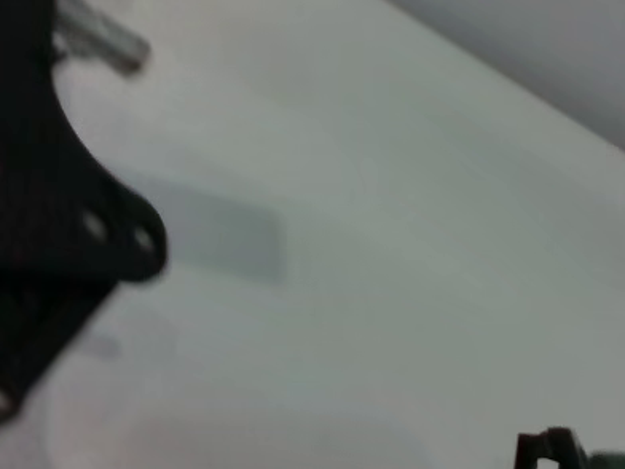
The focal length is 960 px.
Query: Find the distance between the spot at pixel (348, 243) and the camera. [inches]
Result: 17.0 inches.
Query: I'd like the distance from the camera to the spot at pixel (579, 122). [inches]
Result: 27.5 inches.
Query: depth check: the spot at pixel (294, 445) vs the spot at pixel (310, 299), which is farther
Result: Probably the spot at pixel (310, 299).
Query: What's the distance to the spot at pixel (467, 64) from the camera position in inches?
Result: The spot at pixel (467, 64) sits about 26.3 inches away.
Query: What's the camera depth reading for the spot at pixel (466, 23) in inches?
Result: Roughly 25.4 inches from the viewpoint.
